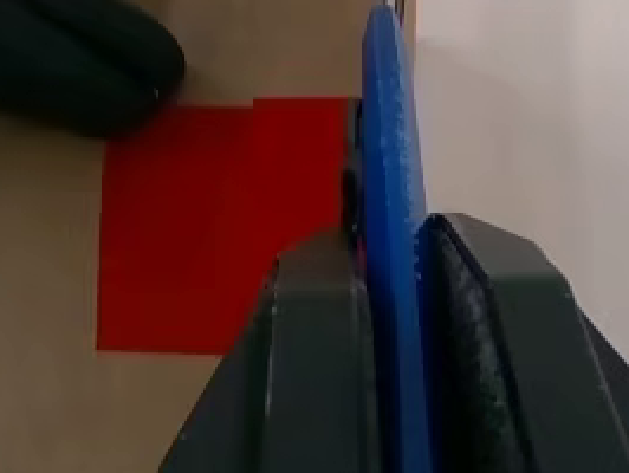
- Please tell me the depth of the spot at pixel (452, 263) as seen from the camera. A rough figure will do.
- 3 in
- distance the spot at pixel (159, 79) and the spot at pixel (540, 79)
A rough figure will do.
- 4 in
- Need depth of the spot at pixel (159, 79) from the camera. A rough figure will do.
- 6 in
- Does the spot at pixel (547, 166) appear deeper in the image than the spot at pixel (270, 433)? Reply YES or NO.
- YES
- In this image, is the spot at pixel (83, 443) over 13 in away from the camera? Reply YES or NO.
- NO
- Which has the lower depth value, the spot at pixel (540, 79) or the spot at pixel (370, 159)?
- the spot at pixel (370, 159)
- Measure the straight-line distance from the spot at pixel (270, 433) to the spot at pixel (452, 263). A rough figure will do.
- 1 in
